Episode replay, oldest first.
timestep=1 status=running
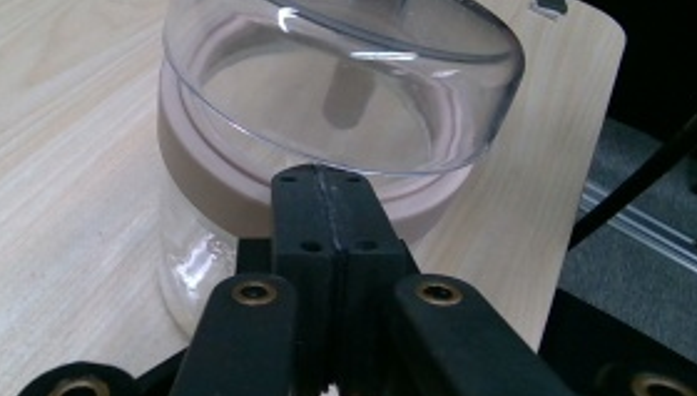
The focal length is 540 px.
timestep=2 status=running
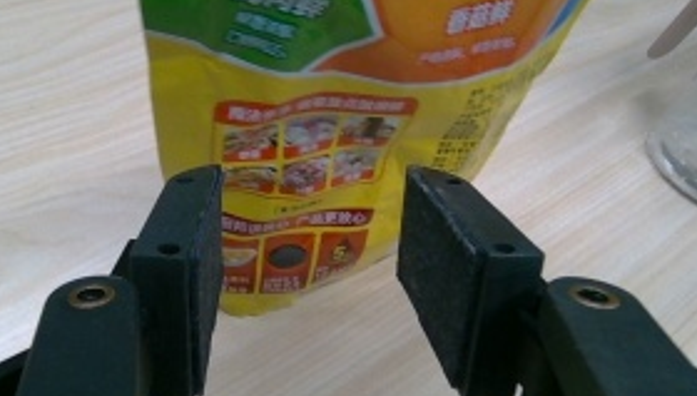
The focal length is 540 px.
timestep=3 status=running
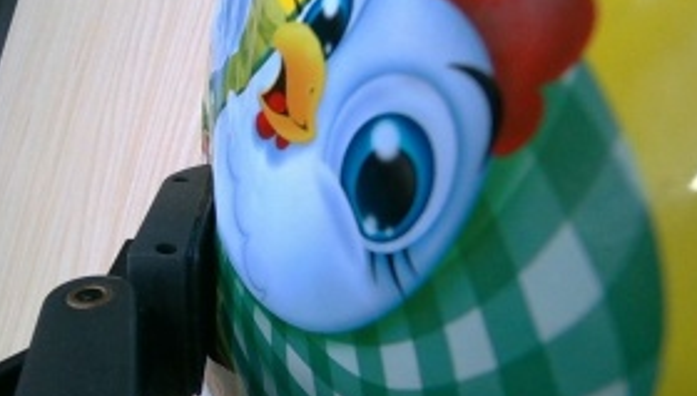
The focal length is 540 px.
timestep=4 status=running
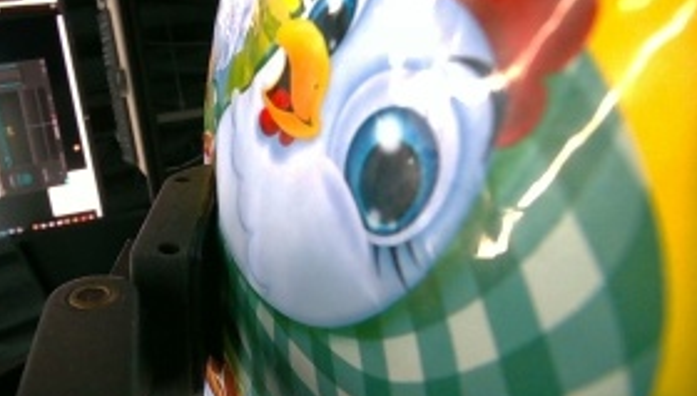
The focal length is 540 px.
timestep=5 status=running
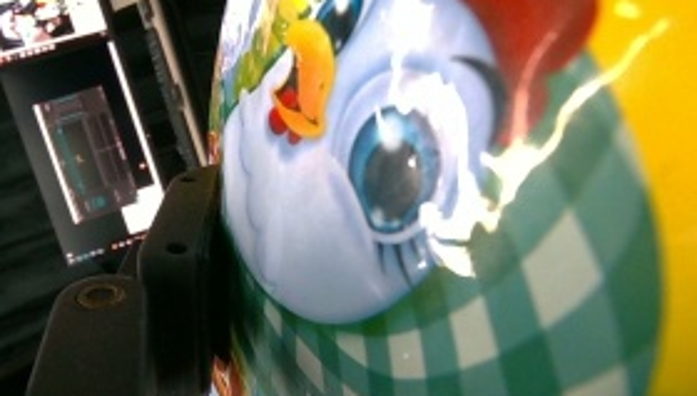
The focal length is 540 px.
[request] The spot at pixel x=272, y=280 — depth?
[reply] The distance from the camera to the spot at pixel x=272, y=280 is 8.2 cm.
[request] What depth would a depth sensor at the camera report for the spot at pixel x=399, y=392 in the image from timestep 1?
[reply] The depth of the spot at pixel x=399, y=392 in the image from timestep 1 is 8.0 cm.
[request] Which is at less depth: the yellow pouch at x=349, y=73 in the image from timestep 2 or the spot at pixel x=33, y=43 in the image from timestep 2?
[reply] Of the spot at pixel x=33, y=43 in the image from timestep 2 and the yellow pouch at x=349, y=73 in the image from timestep 2, the one nearer the lens is the yellow pouch at x=349, y=73 in the image from timestep 2.
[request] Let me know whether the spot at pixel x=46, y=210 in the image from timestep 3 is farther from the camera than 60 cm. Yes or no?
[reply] no
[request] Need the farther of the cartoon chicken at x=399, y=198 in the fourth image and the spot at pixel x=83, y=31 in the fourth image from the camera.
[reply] Comparing the spot at pixel x=83, y=31 in the fourth image and the cartoon chicken at x=399, y=198 in the fourth image, the more distant object is the spot at pixel x=83, y=31 in the fourth image.
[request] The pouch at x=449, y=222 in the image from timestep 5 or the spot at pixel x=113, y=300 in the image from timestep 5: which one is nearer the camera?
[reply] Of the pouch at x=449, y=222 in the image from timestep 5 and the spot at pixel x=113, y=300 in the image from timestep 5, the shallower in depth is the pouch at x=449, y=222 in the image from timestep 5.
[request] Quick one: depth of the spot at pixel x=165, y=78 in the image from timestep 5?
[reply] The spot at pixel x=165, y=78 in the image from timestep 5 sits 155.0 cm from the camera.
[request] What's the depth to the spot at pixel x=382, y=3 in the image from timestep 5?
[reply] The distance from the camera to the spot at pixel x=382, y=3 in the image from timestep 5 is 6.4 cm.
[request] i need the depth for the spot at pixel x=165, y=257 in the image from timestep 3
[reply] The spot at pixel x=165, y=257 in the image from timestep 3 has a depth from the camera of 8.2 cm.
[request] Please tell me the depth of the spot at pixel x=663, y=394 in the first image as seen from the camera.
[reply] The camera is separated from the spot at pixel x=663, y=394 in the first image by 6.4 cm.
